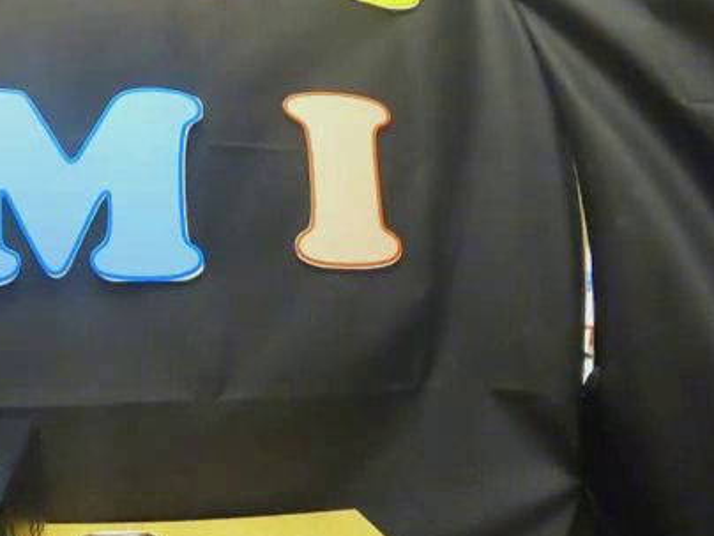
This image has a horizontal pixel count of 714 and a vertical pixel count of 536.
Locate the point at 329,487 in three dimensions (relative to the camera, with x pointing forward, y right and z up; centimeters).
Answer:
(75.1, -2.7, -34.7)

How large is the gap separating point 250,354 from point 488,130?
0.591 metres

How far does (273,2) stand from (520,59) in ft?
1.513

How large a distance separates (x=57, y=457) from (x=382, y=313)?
19.64 inches

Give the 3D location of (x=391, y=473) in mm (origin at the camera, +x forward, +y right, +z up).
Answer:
(792, 64, -333)

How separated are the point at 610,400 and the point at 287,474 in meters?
0.559

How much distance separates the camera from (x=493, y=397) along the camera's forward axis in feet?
2.843

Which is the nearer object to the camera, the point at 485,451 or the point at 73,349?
the point at 73,349

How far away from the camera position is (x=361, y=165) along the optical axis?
83.6 cm

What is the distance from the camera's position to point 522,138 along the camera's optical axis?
3.151 feet

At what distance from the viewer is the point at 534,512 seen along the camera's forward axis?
0.856 m

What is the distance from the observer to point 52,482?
583mm

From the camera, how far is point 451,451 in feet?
2.722

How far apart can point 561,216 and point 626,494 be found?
0.519 m

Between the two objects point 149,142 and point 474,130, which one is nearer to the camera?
point 149,142

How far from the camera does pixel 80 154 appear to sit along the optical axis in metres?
0.658

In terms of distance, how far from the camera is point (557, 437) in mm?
899

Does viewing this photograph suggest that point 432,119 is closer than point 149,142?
No

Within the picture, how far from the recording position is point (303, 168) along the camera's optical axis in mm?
794

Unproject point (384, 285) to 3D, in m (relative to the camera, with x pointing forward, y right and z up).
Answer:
(0.823, 0.040, -0.027)

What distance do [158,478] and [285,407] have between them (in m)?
0.202
